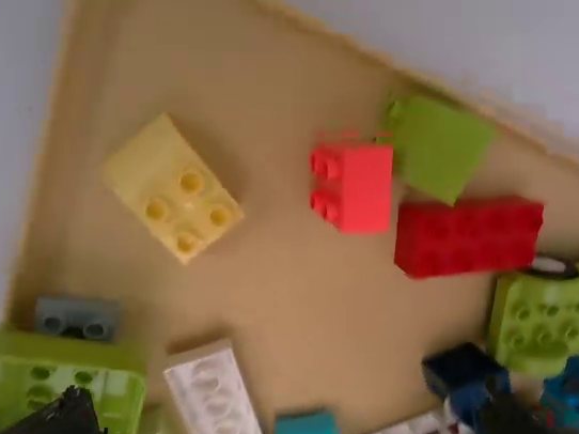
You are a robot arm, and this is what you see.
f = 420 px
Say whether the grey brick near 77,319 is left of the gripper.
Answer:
yep
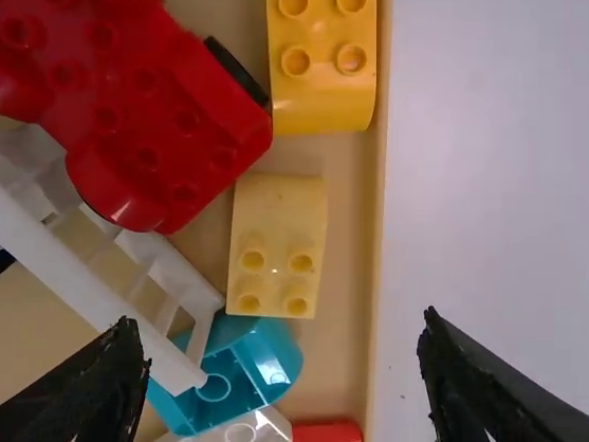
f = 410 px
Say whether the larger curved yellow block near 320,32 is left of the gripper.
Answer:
nope
